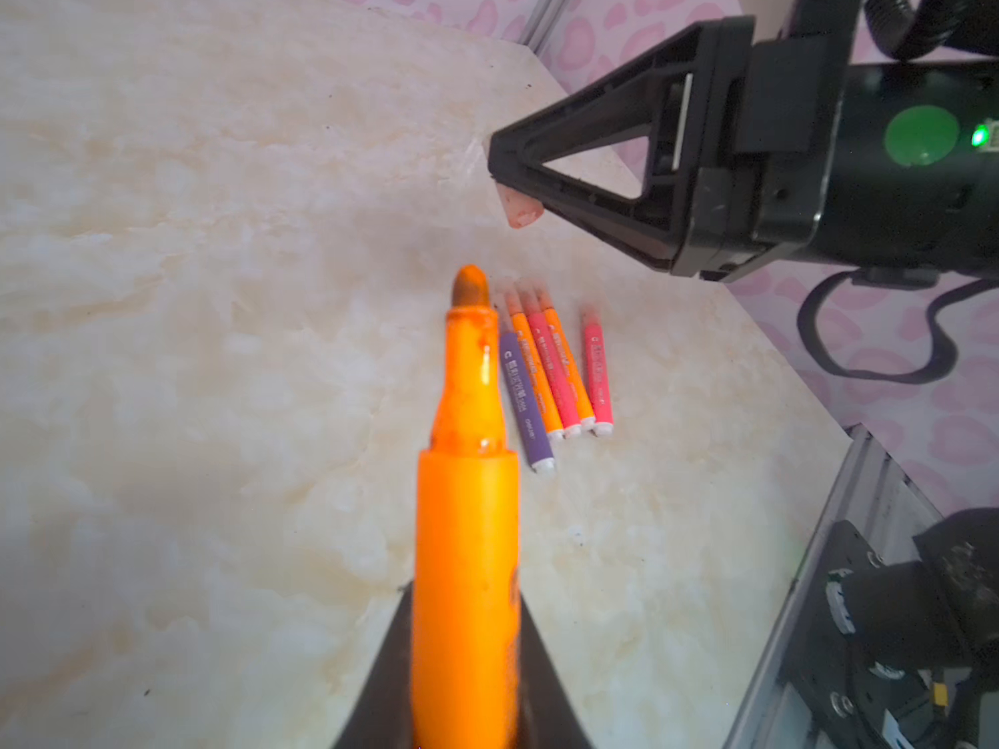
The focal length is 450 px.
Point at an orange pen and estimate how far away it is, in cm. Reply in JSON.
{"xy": [464, 655], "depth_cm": 6.1}
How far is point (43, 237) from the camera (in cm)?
23.1
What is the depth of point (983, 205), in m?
0.119
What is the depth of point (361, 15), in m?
0.522
